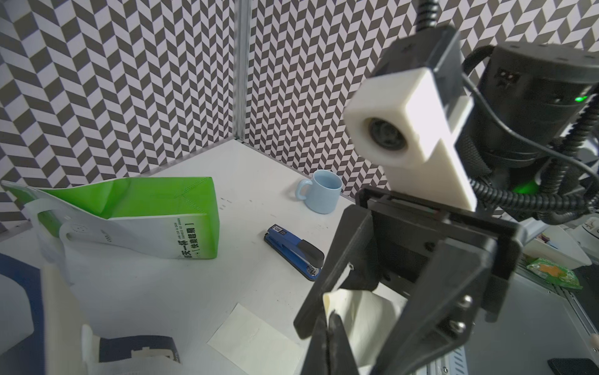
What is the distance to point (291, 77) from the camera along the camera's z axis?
68.4 cm

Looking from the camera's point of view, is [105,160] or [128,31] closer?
[128,31]

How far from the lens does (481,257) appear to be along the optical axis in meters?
0.090

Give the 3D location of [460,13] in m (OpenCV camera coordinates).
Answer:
(0.344, -0.348, 0.442)

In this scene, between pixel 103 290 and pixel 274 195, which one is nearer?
pixel 103 290

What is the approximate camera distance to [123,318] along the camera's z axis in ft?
1.118

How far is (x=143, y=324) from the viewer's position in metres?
0.339

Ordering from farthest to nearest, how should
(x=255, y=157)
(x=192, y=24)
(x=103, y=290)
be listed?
(x=255, y=157)
(x=192, y=24)
(x=103, y=290)

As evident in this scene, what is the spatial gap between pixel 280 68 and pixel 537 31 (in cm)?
60.7

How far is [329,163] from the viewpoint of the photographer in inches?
29.61

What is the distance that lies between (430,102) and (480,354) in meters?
0.589

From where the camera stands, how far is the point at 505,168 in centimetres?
14.1

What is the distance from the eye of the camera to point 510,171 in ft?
0.495

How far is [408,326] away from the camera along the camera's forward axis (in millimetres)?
91

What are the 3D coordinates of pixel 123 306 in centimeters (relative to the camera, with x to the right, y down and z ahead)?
(-28.0, 17.9, 35.4)

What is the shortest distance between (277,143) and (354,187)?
326mm

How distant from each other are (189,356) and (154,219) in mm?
203

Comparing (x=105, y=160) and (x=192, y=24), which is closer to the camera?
(x=105, y=160)

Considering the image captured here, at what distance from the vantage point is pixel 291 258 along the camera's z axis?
1.498ft

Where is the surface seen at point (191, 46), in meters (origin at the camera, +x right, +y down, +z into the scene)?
(-0.264, -0.325, 0.575)

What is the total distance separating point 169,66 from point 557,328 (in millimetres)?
1181

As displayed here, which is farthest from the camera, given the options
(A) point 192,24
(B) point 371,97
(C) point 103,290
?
(A) point 192,24

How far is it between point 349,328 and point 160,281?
0.405 metres
